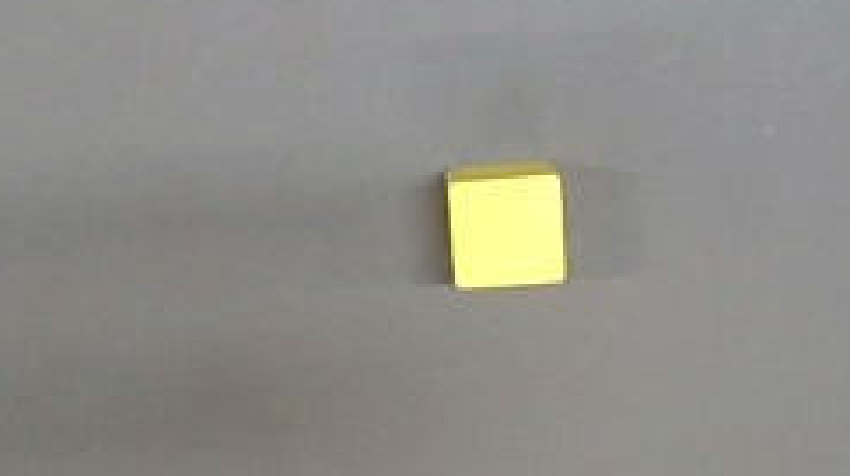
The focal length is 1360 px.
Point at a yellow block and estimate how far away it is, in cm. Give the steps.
Location: (508, 208)
Opposite edges: (503, 167), (510, 286)
Apparent size = sqrt((510 - 503)^2 + (286 - 167)^2) = 119 px
Actual size: about 5.3 cm
Distance from the camera = focal length * actual size / apparent size = 1360 * 5.3 / 119 = 60.6 cm
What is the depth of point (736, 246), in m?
0.650
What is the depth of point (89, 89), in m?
0.644
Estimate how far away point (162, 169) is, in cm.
65.0
